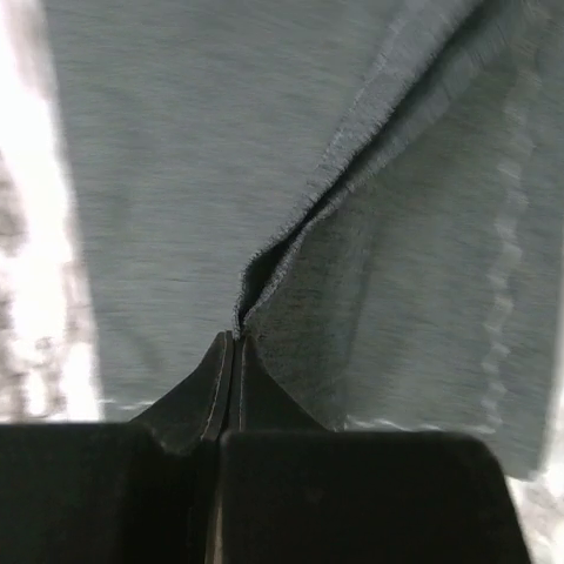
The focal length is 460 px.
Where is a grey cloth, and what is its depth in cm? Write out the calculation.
Pixel: (402, 296)
Opposite edges: (84, 237), (562, 237)
Apparent span = 562 - 84 = 478 px
Real span ≈ 23.7 cm
Depth = focal length × real span / apparent span = 460 × 23.7 / 478 = 22.8 cm
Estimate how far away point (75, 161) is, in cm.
25.2
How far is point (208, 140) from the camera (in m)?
0.219
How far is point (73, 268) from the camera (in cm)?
27.4
